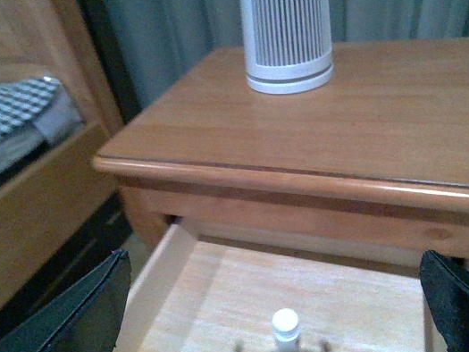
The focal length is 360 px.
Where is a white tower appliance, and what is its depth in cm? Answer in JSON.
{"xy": [284, 1], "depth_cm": 43.1}
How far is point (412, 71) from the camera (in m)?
0.491
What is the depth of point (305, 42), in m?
0.459
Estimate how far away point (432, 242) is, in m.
0.345
